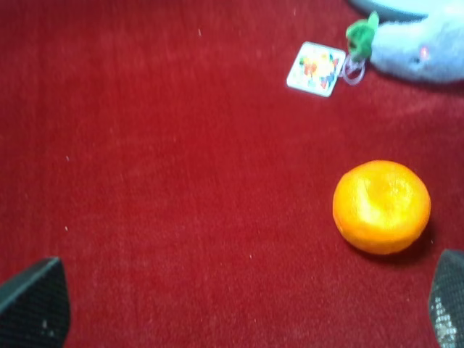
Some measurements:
1. In this image, is the square tag at 316,69 narrower than 2.6 cm?
No.
2. How far away from the viewer does the square tag at 316,69 sit? Report lengths in centimeters. No need to be exact. Tell me briefly.
47 cm.
